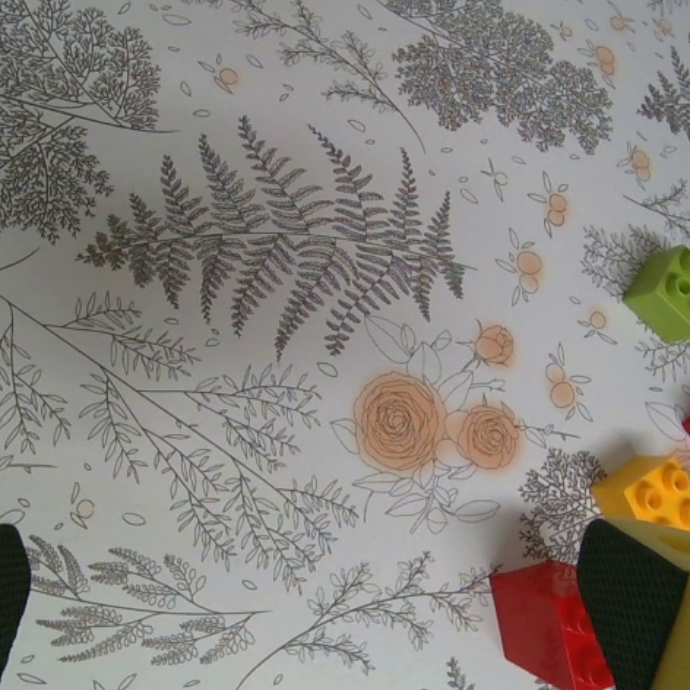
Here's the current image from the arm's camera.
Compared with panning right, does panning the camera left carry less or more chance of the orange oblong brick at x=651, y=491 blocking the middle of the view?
less

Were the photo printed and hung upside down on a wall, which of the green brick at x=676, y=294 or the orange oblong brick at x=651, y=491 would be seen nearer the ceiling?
the orange oblong brick

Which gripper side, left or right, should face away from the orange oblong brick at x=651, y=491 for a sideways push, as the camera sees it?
left

